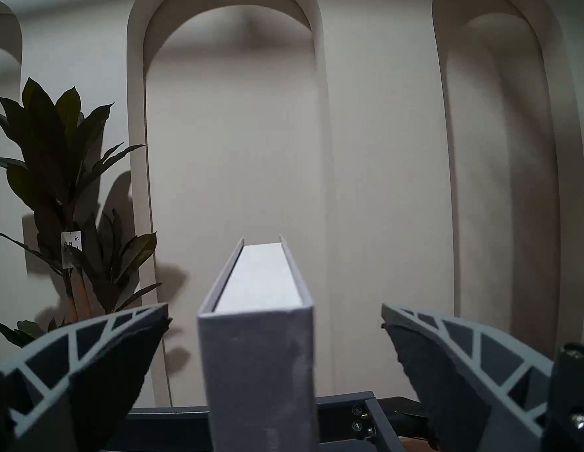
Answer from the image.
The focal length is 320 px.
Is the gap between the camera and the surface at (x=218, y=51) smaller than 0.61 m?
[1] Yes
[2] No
2
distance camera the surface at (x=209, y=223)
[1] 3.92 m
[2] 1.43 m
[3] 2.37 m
2
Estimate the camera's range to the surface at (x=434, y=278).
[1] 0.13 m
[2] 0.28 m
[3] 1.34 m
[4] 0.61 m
3
